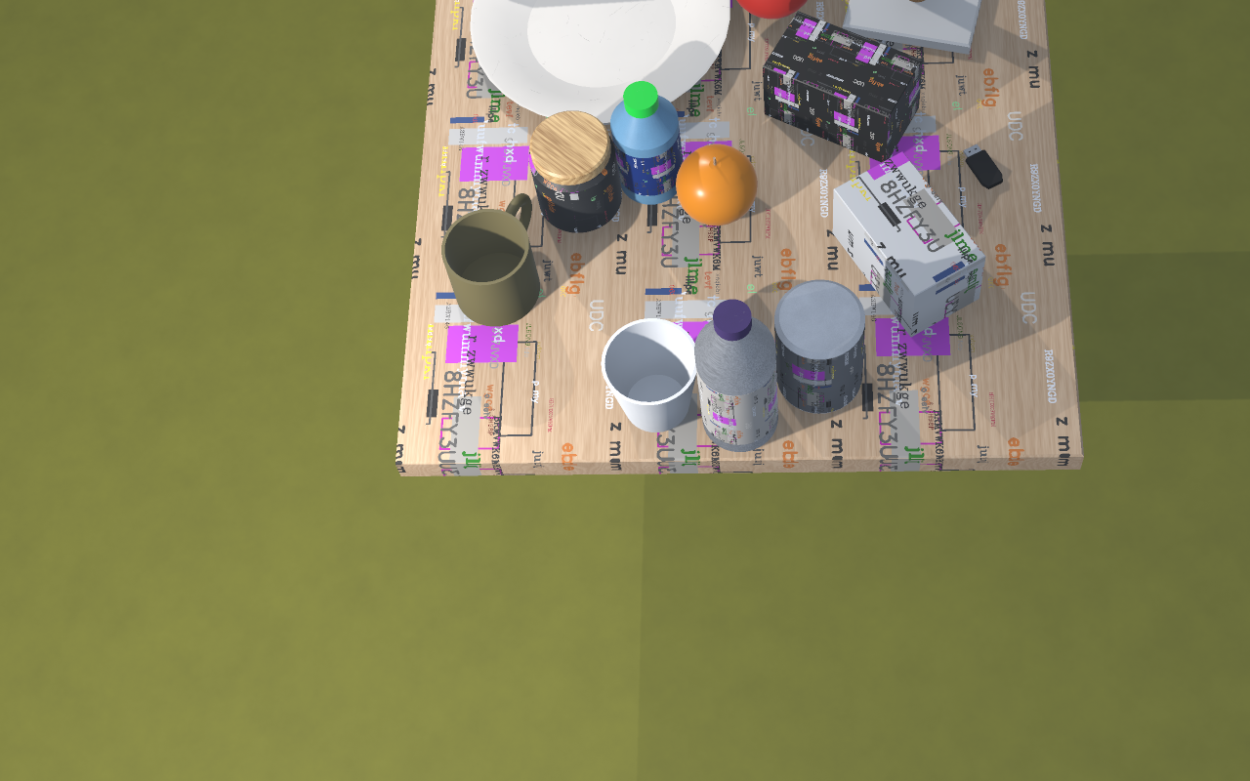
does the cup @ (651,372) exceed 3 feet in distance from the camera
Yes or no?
Yes
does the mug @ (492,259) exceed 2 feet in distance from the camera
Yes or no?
Yes
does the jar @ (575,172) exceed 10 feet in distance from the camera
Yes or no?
No
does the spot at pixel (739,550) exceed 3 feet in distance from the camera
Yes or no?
Yes
